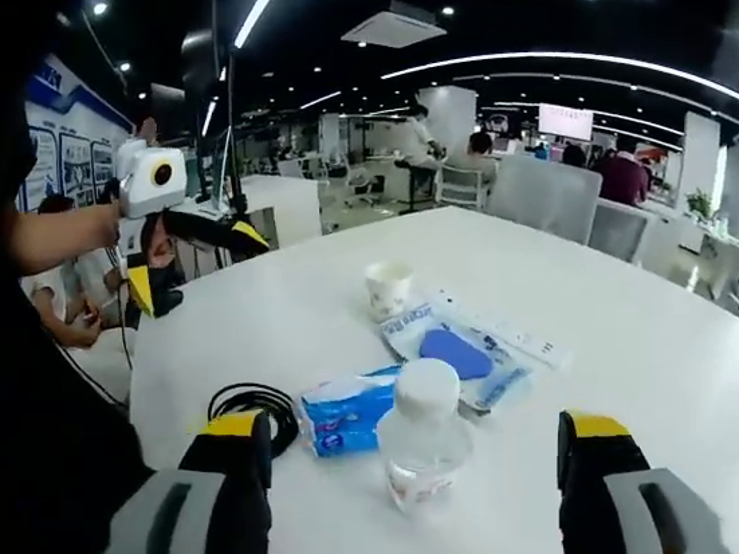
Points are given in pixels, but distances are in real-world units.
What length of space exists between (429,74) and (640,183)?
4721 millimetres

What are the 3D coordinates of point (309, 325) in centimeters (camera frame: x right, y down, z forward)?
(-10.5, 8.2, 48.0)

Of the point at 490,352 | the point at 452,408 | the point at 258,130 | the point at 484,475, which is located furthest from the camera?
the point at 258,130

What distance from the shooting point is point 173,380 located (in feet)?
1.183

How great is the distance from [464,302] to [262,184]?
8.610 feet

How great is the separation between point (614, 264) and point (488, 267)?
454 millimetres

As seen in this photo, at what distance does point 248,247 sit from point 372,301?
229 mm

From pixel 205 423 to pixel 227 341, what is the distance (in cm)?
17.6

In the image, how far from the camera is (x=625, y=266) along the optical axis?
24.14 inches

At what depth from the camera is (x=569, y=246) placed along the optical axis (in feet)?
2.473

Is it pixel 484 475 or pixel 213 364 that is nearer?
pixel 484 475

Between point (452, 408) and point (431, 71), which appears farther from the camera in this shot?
point (431, 71)

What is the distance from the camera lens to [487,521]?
17.3cm

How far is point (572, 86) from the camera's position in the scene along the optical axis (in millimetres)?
3499

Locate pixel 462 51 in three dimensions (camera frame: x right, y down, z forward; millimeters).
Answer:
(1333, -3724, 3373)

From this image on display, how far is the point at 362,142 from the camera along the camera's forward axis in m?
5.488

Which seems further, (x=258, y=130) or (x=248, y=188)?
(x=258, y=130)

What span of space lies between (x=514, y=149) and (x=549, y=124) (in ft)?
2.376

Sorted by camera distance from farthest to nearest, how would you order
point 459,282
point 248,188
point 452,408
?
point 248,188 > point 459,282 > point 452,408

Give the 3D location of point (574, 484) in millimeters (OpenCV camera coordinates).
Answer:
(61, 64, 52)

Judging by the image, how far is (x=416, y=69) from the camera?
4.135 meters

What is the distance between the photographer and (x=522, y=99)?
428.1cm

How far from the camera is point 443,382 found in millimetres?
127
